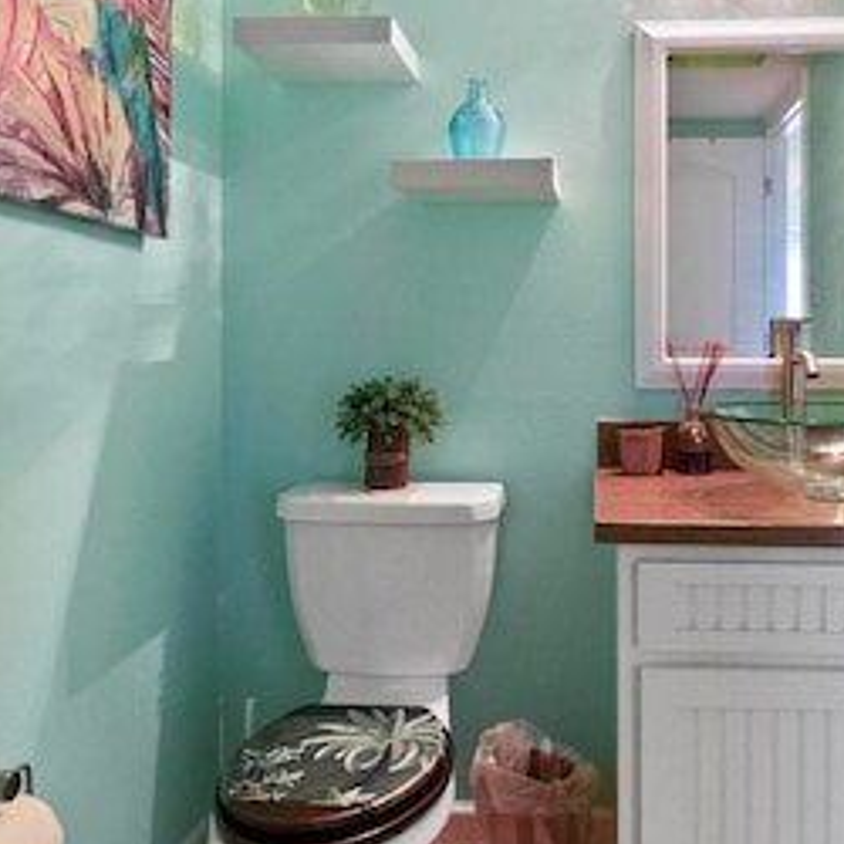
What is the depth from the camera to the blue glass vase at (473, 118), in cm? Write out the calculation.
Opposite edges: (477, 77), (477, 159)
Actual span across the line of sight ≈ 17.5 cm
Apparent span = 159 - 77 = 82 px
Focal length ≈ 900 px
Distance from the camera = focal length × actual span / apparent span = 900 × 17.5 / 82 = 192.1 cm
